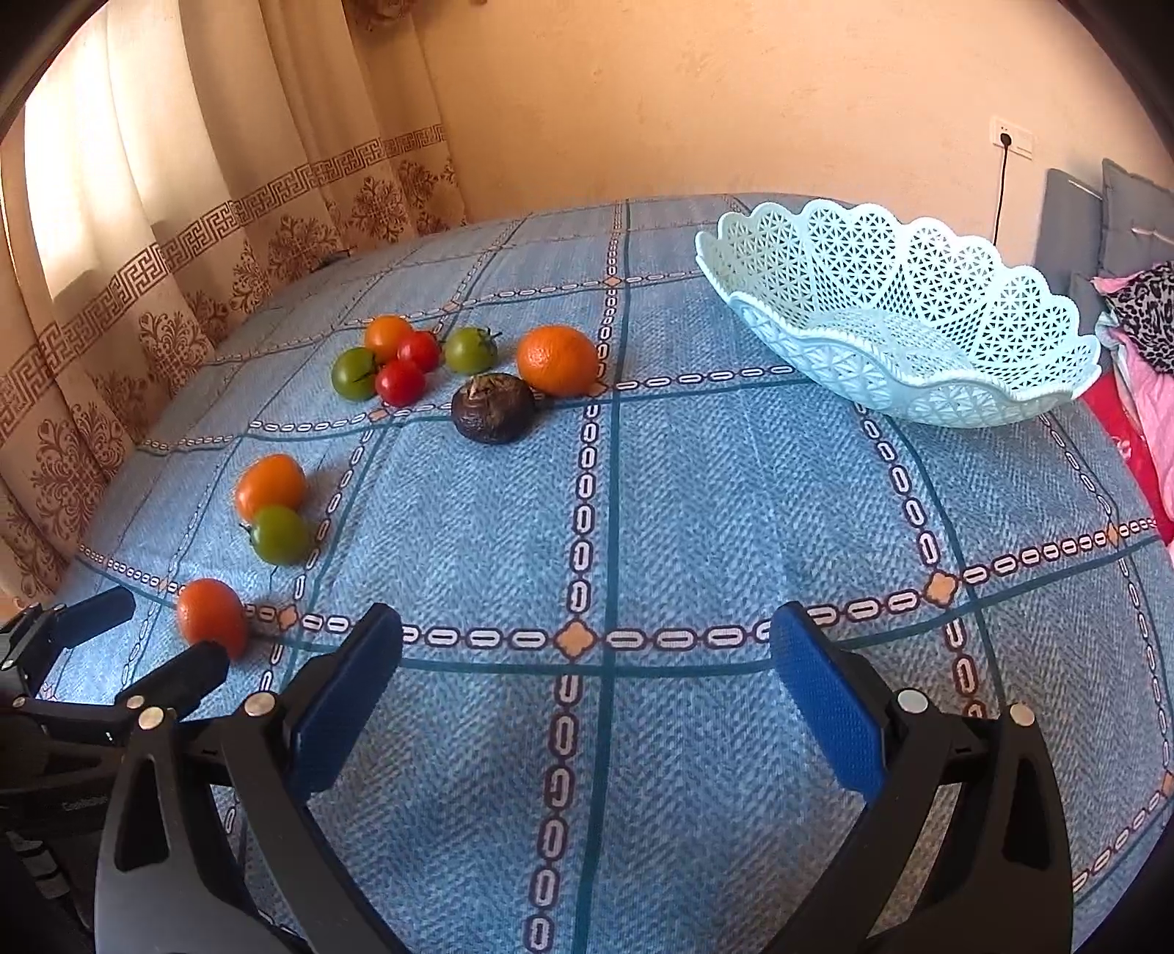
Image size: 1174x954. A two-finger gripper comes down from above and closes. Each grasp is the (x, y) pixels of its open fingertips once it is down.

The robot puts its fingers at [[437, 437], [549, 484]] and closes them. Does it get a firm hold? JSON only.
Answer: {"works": false, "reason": "misses"}

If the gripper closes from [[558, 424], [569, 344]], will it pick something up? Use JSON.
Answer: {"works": true}

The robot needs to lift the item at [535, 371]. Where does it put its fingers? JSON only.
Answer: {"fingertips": [[511, 371], [549, 416]]}

